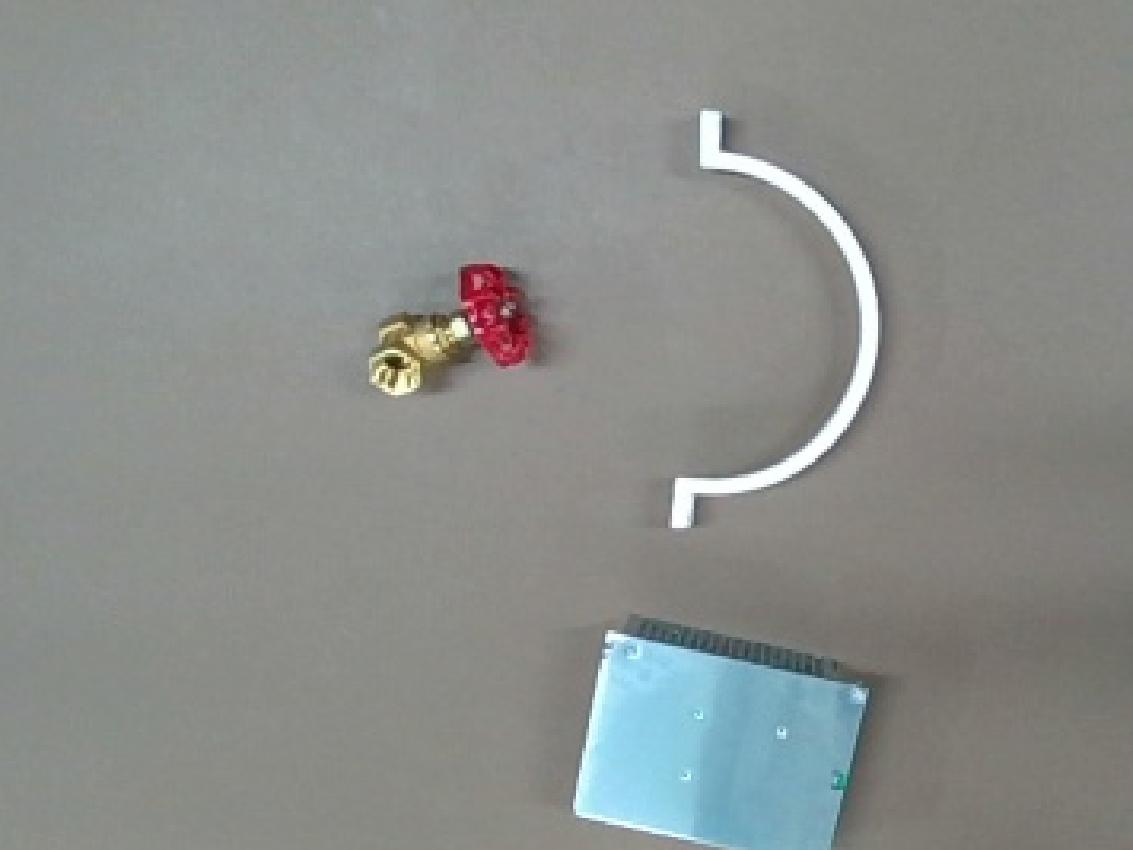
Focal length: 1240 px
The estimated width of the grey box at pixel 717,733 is 12.8cm.
